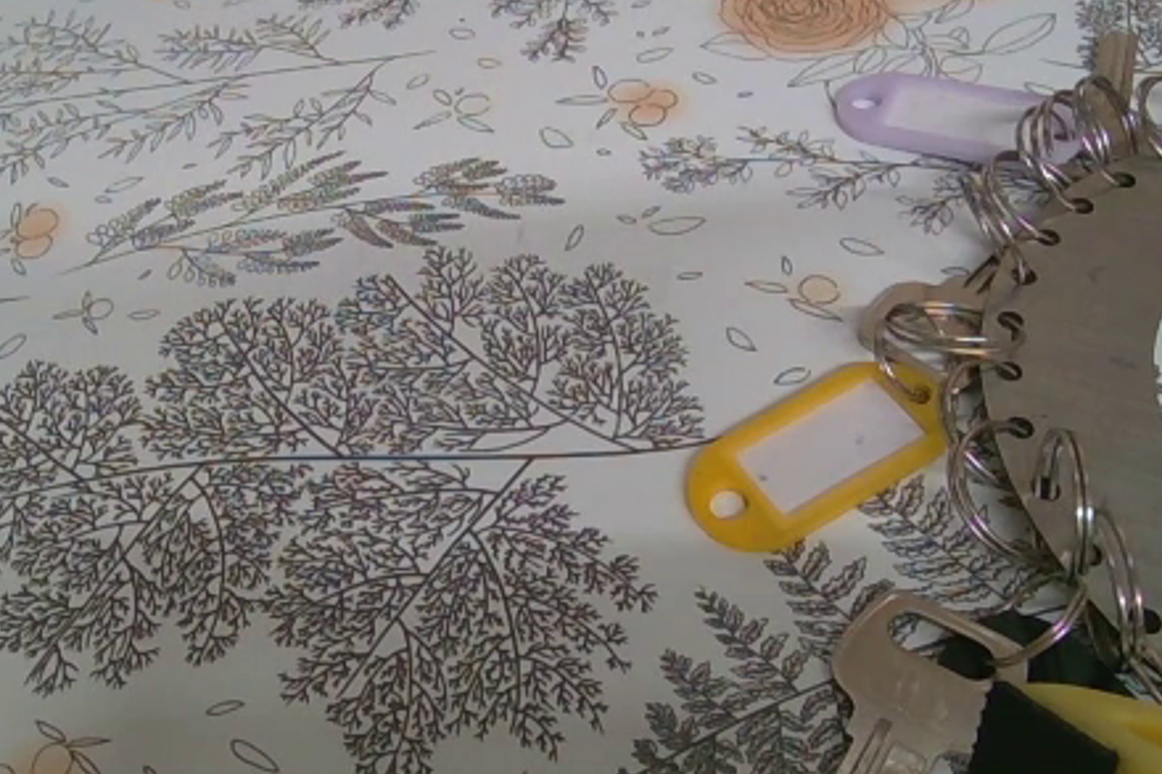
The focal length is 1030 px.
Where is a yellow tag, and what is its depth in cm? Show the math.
Location: (849, 434)
Endpoints: (786, 398), (849, 508)
Apparent size = √((849 - 786)² + (508 - 398)²) = 127 px
Real size ≈ 2.2 cm
Distance = focal length × real size / apparent size = 1030 × 2.2 / 127 = 17.8 cm
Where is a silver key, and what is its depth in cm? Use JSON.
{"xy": [912, 706], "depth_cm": 14.8}
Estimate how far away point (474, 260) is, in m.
0.216
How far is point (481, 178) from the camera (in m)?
0.231
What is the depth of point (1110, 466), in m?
0.162
